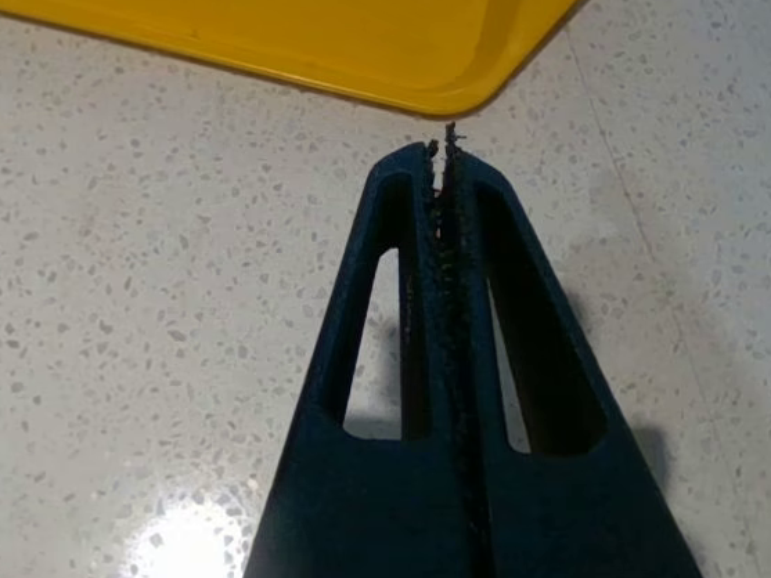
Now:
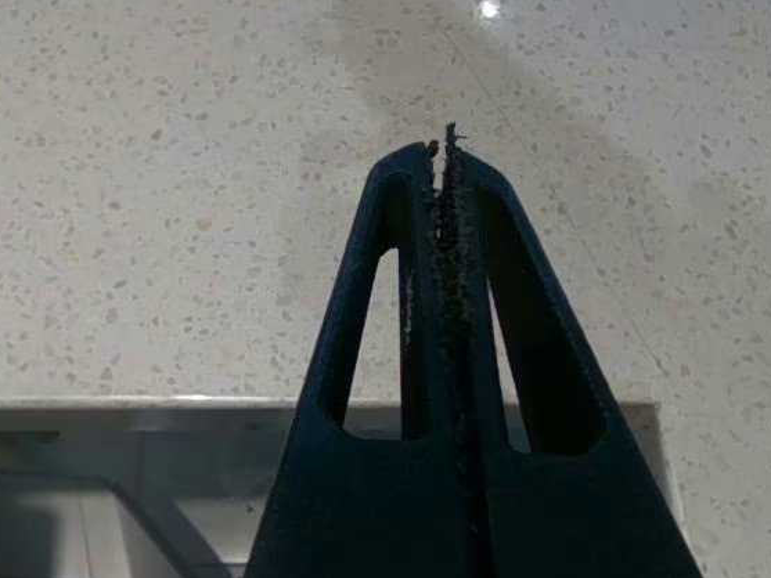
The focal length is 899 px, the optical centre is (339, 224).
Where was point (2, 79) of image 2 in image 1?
[213, 269]
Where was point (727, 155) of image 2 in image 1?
out of view
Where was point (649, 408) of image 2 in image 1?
out of view
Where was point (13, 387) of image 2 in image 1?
out of view
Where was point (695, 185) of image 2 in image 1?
out of view
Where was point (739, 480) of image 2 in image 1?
out of view
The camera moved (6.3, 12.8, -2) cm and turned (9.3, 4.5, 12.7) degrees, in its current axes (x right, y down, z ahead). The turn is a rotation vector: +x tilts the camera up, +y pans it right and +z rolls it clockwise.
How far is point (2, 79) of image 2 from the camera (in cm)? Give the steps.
Match in image 1: (213, 269)
Lens distortion: small
Corrected for the turn = (213, 269) rotated by (-9.3, -4.5, -12.7) degrees = (167, 454)
Disparity in y = 454 - 79 = 375 px
Pixels from centre = 454 - 224 = 230 px
Depth = (focal length * move down - pixels from centre * move ahead) / disparity = (899 * 12.8 - 230 * (-2)) / 375 = (11507.2 - (-460)) / 375 = 11967.2 / 375 = 31.9 cm
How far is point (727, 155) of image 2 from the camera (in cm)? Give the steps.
Match in image 1: out of view, so can't triangulate
Depth by eye ~ 31.6 cm
